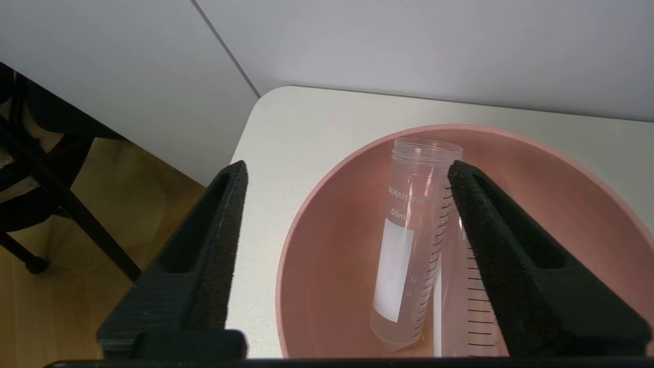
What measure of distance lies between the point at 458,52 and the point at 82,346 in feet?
4.532

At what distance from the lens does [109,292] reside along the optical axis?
1124 millimetres

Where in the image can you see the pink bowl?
[327,275]

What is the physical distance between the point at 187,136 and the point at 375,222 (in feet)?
1.379

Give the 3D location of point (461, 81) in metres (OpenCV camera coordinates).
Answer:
(0.094, -0.069, 0.225)

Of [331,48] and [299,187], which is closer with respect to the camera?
[331,48]

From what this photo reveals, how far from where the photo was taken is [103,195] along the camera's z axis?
1.299 meters

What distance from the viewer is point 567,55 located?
0.599ft

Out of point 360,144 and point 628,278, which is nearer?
point 628,278

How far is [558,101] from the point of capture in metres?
0.218

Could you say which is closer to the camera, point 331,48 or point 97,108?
point 331,48

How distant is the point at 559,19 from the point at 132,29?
12.00 inches

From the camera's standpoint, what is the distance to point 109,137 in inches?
27.17

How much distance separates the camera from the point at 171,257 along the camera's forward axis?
0.082 m

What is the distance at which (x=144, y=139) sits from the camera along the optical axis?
24.63 inches

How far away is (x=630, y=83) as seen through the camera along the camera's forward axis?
0.188 m

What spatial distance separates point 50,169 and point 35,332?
0.856m

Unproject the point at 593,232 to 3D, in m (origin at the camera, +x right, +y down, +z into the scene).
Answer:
(0.117, 0.022, 0.142)
